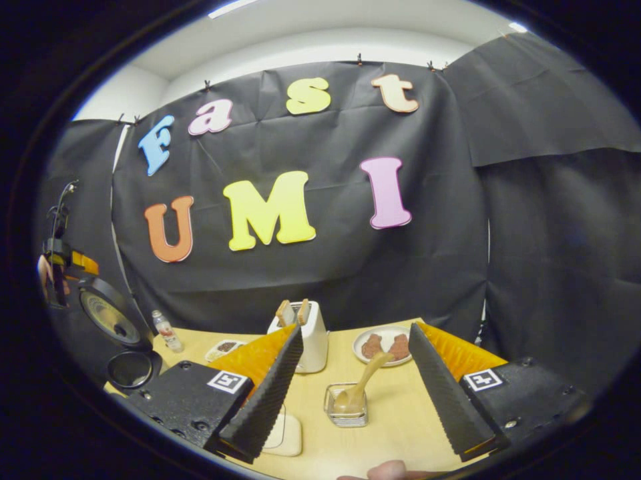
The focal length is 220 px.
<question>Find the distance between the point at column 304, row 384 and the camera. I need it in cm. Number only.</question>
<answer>44.2</answer>
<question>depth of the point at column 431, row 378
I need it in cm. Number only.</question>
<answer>7.7</answer>
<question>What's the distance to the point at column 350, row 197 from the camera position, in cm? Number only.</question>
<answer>82.7</answer>
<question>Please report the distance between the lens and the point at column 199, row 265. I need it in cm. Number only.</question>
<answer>84.1</answer>
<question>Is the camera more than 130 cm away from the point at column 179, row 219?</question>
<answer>no</answer>
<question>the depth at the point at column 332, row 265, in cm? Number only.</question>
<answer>83.1</answer>
